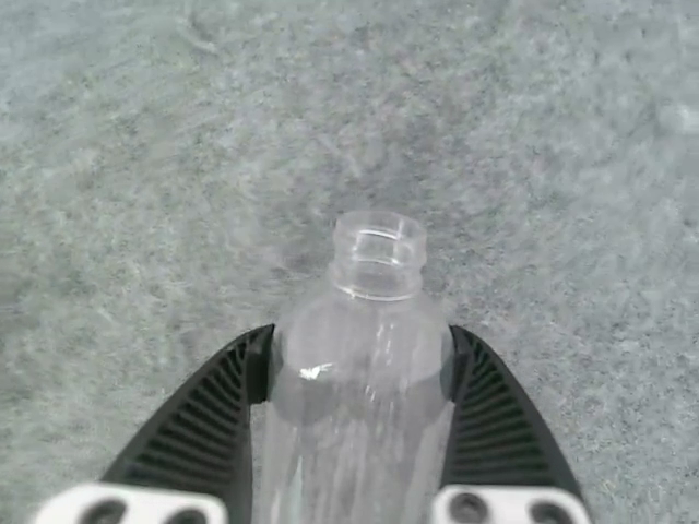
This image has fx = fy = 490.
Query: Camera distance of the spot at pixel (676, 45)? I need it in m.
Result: Maybe 0.244 m.
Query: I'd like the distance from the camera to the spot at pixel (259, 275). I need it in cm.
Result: About 22.2 cm from the camera.
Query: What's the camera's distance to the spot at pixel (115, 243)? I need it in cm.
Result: Looks like 22.5 cm.
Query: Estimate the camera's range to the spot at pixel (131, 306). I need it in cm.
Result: I'd estimate 21.9 cm.
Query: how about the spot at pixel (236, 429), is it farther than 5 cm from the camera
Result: yep
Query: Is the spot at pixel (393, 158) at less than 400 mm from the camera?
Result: yep
